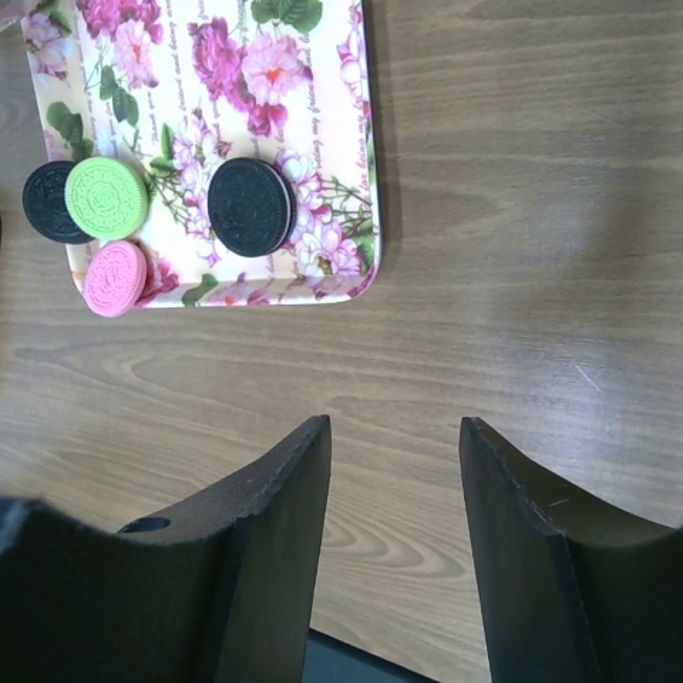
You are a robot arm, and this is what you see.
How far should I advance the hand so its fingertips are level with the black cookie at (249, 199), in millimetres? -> 134 mm
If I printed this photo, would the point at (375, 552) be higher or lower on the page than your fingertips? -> Lower
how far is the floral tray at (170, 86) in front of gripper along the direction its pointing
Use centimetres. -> 19.6 cm
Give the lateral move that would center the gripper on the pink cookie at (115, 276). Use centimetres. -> 15.7 cm left
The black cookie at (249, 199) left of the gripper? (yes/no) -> Yes
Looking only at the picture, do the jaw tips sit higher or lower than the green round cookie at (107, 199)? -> Lower
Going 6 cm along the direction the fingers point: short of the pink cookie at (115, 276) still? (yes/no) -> Yes
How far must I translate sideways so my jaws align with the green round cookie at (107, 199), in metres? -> 0.155 m left
